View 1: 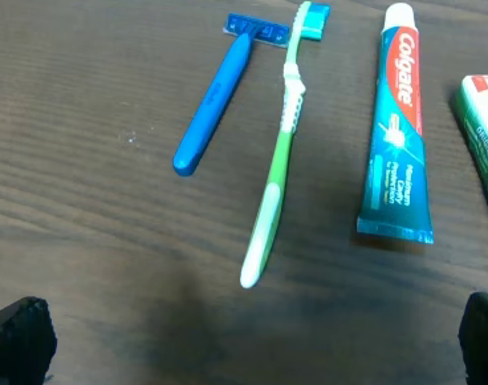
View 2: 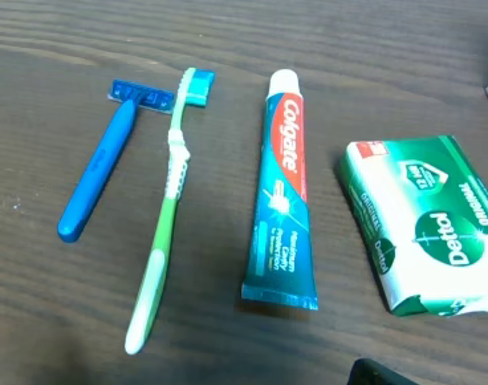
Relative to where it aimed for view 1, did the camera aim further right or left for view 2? right
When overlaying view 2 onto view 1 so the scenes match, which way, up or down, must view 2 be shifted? up
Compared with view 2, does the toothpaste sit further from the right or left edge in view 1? left
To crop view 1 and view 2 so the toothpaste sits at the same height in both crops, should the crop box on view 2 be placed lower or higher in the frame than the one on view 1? lower
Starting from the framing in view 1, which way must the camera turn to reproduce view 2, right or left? right
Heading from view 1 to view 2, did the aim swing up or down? up
